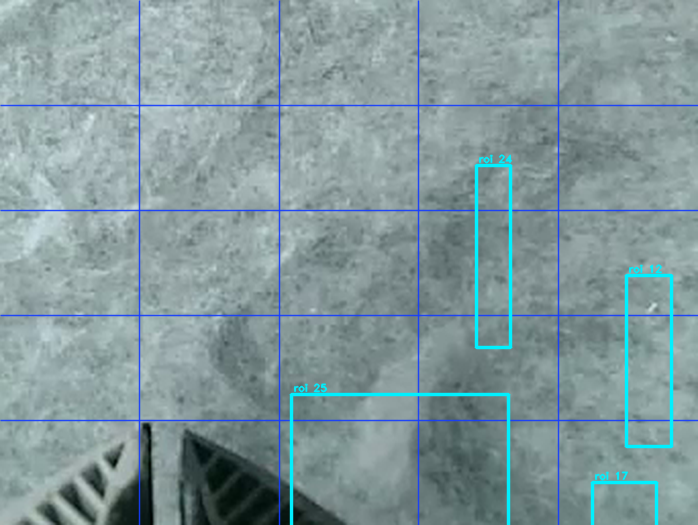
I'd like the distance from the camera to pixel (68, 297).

I'd say 6.3 inches.

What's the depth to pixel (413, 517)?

5.8 inches.

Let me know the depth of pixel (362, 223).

Depth: 6.7 inches.

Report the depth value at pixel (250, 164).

The camera is 6.8 inches from pixel (250, 164).

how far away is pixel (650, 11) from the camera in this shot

7.5 inches.

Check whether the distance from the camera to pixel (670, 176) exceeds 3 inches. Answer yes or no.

yes

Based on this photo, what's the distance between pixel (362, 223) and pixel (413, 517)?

2.1 inches or so.

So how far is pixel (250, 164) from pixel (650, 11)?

Around 3.3 inches, point to point.

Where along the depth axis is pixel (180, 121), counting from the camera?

Approximately 6.9 inches.

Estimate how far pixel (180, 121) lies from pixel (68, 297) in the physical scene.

Approximately 1.6 inches.

